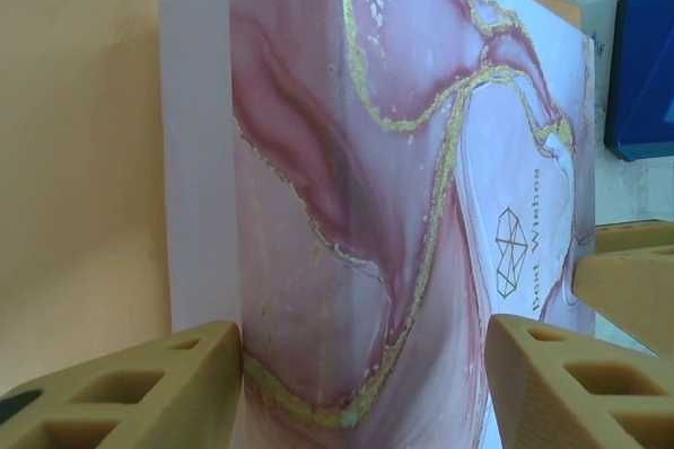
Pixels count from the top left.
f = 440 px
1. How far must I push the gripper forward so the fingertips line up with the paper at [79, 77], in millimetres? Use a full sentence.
The along-axis distance from the fingertips to the paper at [79, 77] works out to 42 millimetres.
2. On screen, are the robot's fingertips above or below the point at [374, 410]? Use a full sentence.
In the picture, the robot's fingertips are above the point at [374, 410].
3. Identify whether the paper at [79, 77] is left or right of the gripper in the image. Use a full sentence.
For alignment with the paper at [79, 77], the direction of travel is left.
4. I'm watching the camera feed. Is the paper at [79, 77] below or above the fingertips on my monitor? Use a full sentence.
The paper at [79, 77] appears above the fingertips in the picture.
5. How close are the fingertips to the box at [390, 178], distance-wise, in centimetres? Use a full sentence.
From the fingertips, the distance to the box at [390, 178] comes to 3.7 centimetres.
